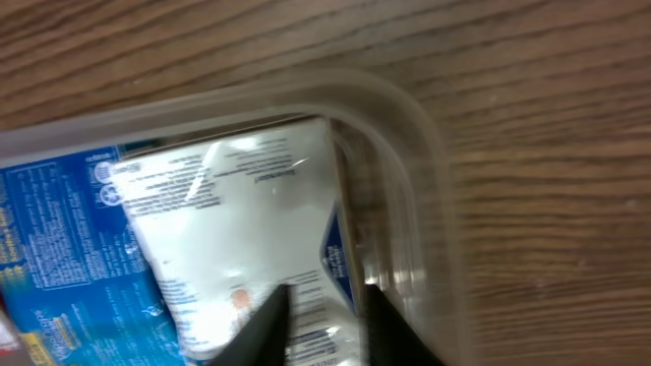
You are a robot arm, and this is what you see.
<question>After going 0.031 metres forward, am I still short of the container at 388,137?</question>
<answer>Yes</answer>
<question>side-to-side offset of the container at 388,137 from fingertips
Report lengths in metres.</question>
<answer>0.030 right</answer>
